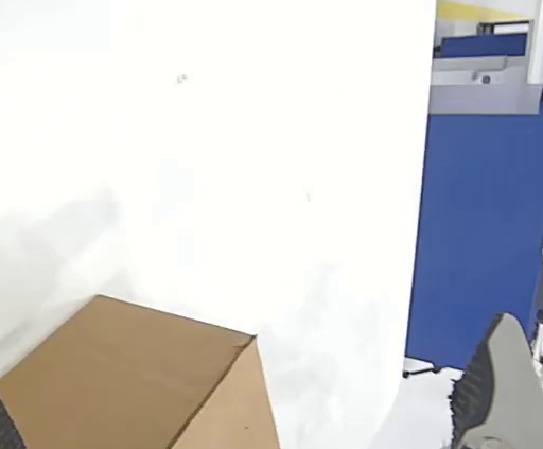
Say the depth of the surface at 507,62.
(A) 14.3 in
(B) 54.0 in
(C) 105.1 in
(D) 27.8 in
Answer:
C
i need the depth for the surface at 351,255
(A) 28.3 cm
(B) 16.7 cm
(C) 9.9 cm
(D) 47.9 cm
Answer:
D
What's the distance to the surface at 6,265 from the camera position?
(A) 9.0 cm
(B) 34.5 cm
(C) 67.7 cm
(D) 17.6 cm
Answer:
D
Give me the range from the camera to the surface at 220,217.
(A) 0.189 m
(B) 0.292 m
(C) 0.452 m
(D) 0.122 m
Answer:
B
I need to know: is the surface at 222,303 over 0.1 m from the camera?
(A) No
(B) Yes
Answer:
B
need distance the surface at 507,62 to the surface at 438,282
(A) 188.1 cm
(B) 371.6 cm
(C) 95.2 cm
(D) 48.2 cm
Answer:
A
